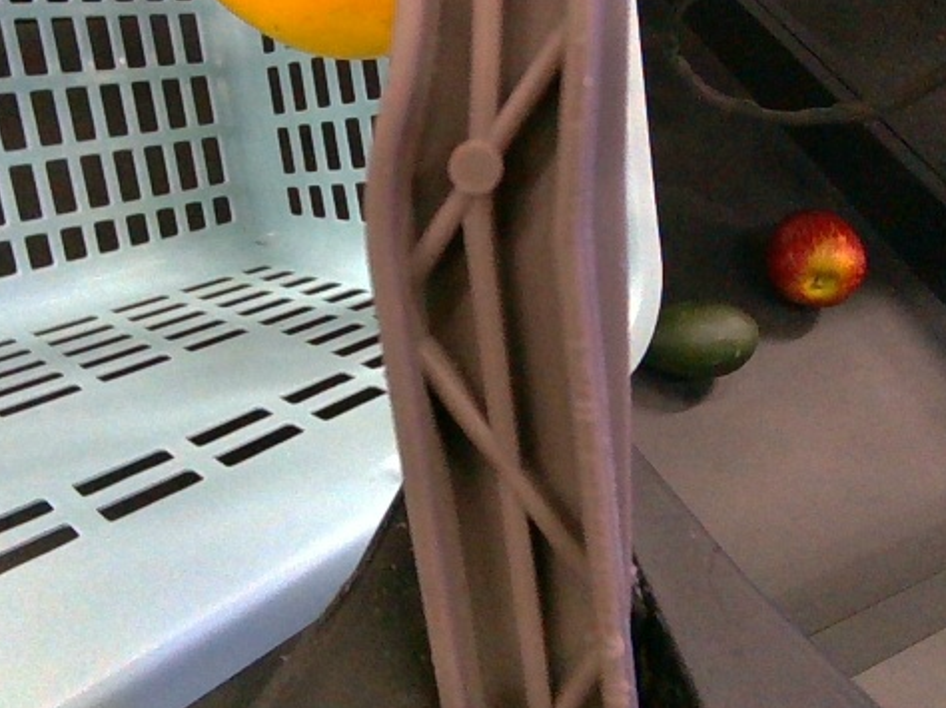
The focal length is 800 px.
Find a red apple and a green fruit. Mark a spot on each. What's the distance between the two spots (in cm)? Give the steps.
Red apple: pixel (817, 258), depth ≈ 67.9 cm
Green fruit: pixel (703, 340), depth ≈ 60.8 cm
Offset across the image ≈ 13.7 cm
Depth offset = 67.9 - 60.8 = 7.1 cm
Total distance = √(offset across the image² + depth offset²) = √(13.7² + 7.1²) = 15.4 cm
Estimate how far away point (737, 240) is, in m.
0.742
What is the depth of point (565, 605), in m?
0.069
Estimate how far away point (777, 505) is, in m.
0.568
